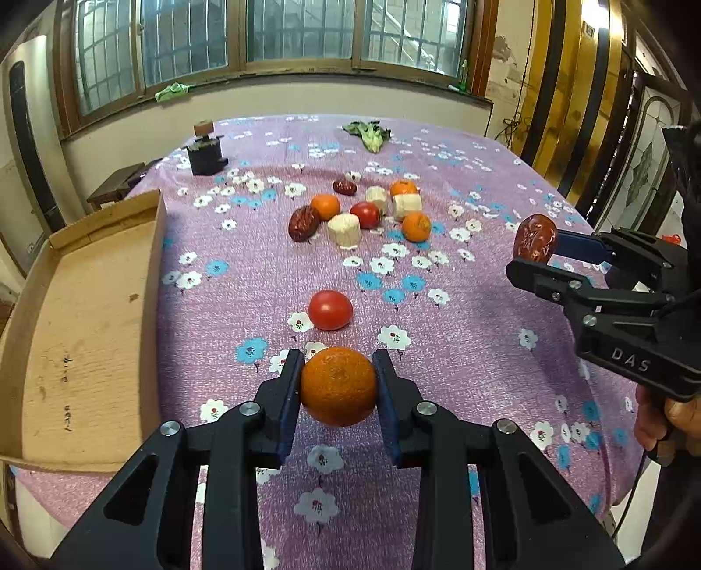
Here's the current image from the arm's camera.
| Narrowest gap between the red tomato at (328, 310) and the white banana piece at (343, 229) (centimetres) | 8.1 centimetres |
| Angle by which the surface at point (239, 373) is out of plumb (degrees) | 90 degrees |
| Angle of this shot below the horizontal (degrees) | 48 degrees |
